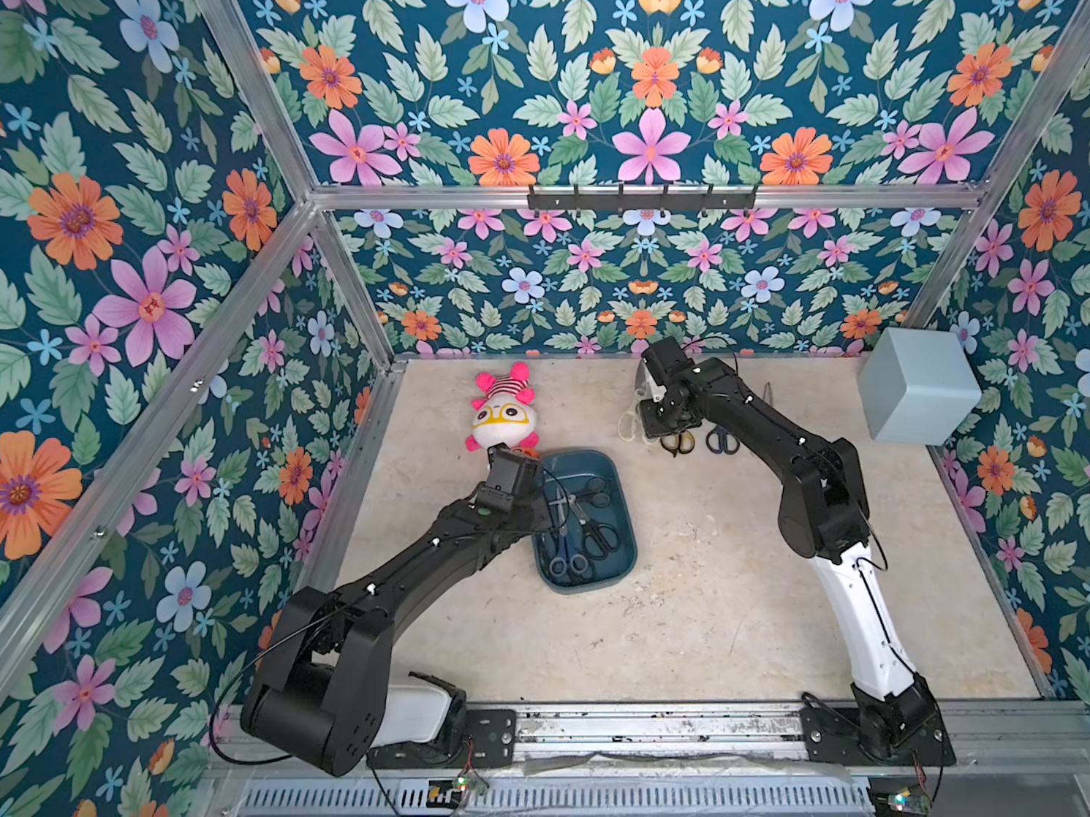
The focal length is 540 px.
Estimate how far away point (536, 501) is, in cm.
81.7
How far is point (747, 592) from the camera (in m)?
0.90
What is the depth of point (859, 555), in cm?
64.4
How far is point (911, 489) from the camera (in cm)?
101.1
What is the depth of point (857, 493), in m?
0.64
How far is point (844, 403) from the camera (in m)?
1.15
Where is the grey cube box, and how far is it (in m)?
(917, 386), 0.967 m
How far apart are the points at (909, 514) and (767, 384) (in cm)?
37.2
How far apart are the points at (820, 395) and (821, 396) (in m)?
0.004
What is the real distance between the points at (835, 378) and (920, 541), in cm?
39.5
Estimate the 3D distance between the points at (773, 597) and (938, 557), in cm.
30.4
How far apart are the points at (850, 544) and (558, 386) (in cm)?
70.4
